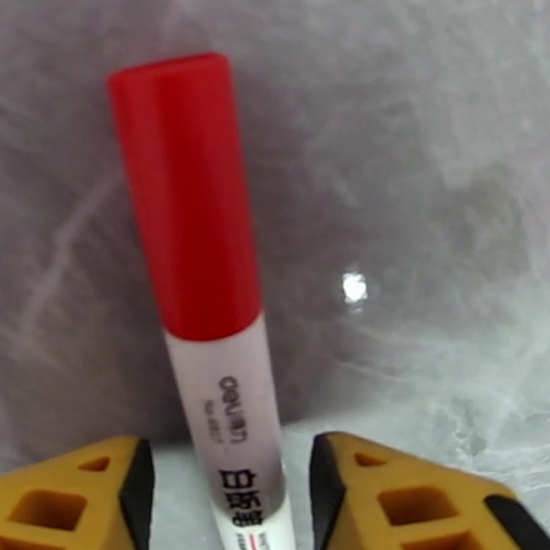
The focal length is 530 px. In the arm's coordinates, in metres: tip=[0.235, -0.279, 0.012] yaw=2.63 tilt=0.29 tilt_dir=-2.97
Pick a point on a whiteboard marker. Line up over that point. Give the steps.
Whiteboard marker: at (242, 460)
Where the gripper would land: (250, 456)
Offset right in the picture ≈ -0.004 m
Offset up in the picture ≈ 0.008 m
Picture right, in the arm's axes = (cos(yaw), sin(yaw)) = (cos(2.63), sin(2.63)) = (-0.872, 0.490)
Picture up, in the arm's axes = (-sin(yaw), cos(yaw)) = (-0.490, -0.872)
Move = offset right × picture right + offset up × picture up = -0.004 × (-0.872, 0.490) + 0.008 × (-0.490, -0.872) = (0.000, -0.009) m
New position = tip + move = (0.235, -0.279) + (0.000, -0.009) = (0.235, -0.288) m
Length of the move = √(0.000² + (-0.009)²) = 0.009 m
Lined up already (within 0.02 m)? 0.009 < 0.02, so yes
